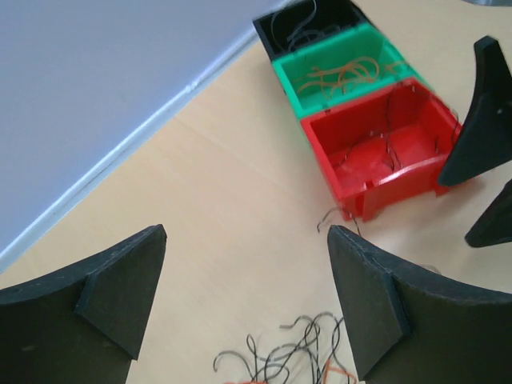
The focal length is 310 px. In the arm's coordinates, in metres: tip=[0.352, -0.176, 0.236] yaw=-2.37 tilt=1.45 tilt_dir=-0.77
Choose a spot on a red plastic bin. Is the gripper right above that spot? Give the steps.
Red plastic bin: at (382, 146)
Where the gripper would land: (315, 318)
Gap right in the image: about 0.111 m
Gap up in the image: about 0.206 m
Image right, in the arm's axes = (cos(yaw), sin(yaw)) = (cos(-2.37), sin(-2.37)) = (-0.717, -0.697)
Image up, in the arm's axes = (-sin(yaw), cos(yaw)) = (0.697, -0.717)
Move = gap right * image right + gap up * image up = 0.111 * (-0.717, -0.697) + 0.206 * (0.697, -0.717) = (0.064, -0.225) m
New position = tip + move = (0.352, -0.176) + (0.064, -0.225) = (0.416, -0.401) m
Distance to move = sqrt(0.064^2 + (-0.225)^2) = 0.234 m
Lined up (within 0.02 m)? 0.234 >= 0.02, so no
